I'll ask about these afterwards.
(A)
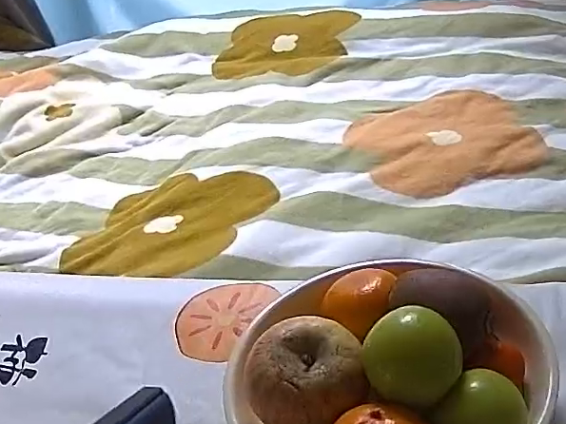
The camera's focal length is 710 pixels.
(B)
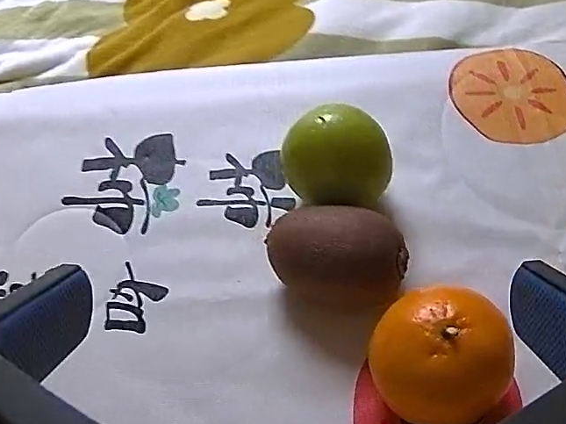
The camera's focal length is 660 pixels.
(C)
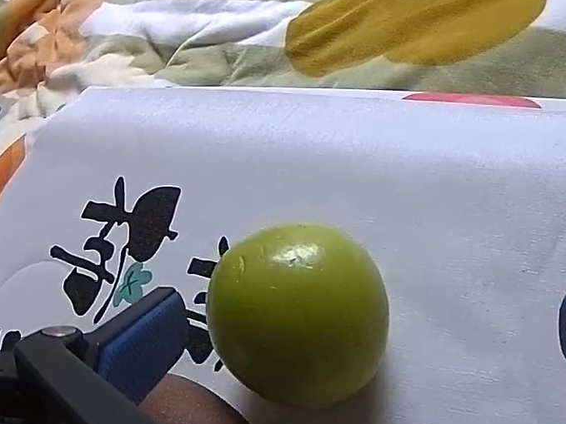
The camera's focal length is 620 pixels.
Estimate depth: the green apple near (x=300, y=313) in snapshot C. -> 166 mm
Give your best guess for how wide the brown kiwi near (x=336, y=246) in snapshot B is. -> 65 mm
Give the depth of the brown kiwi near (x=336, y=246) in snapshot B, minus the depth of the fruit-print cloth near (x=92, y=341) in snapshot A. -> -221 mm
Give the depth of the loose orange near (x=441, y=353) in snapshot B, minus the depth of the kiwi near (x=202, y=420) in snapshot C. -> 75 mm
